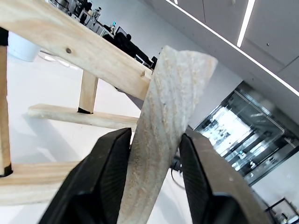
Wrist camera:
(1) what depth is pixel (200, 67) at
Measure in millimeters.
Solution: 81 mm.
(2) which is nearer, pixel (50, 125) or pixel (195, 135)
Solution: Pixel (195, 135).
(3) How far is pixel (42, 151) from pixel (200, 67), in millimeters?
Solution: 279 mm.
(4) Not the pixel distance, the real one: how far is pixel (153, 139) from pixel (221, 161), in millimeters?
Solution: 38 mm.
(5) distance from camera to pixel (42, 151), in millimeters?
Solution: 241 mm.
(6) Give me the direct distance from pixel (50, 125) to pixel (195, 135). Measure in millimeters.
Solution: 317 mm.
